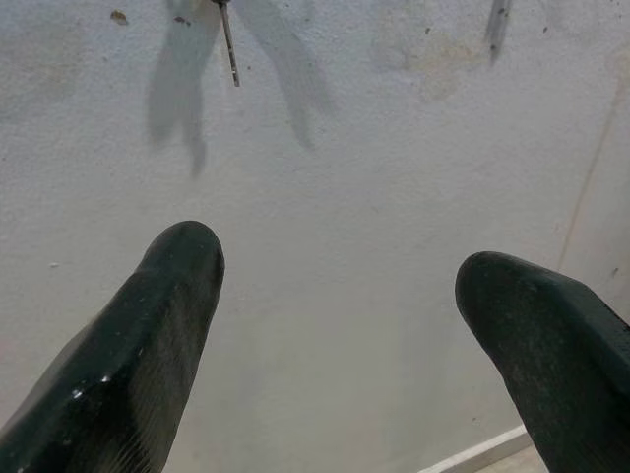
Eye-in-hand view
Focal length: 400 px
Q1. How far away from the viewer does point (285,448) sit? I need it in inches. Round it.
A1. 20 inches

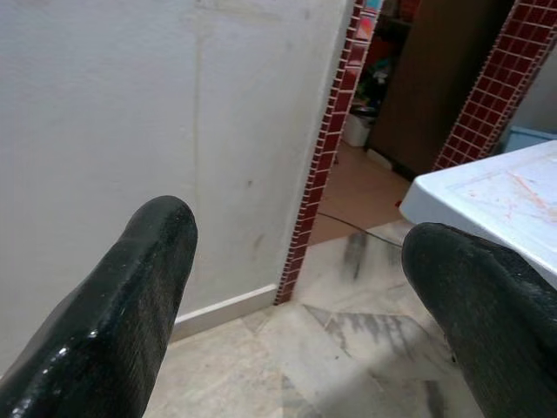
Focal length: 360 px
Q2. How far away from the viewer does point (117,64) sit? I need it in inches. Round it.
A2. 21 inches

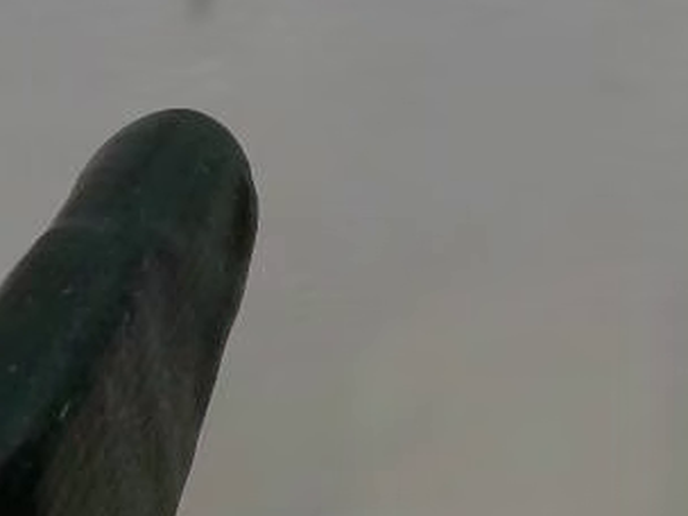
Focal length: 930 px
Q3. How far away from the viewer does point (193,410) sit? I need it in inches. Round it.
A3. 4 inches

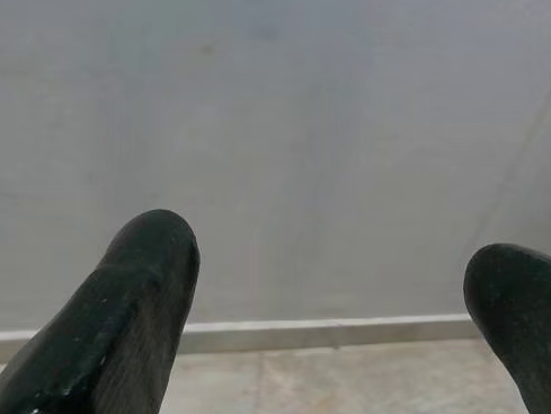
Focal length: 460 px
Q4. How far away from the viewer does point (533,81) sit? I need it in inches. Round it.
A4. 26 inches

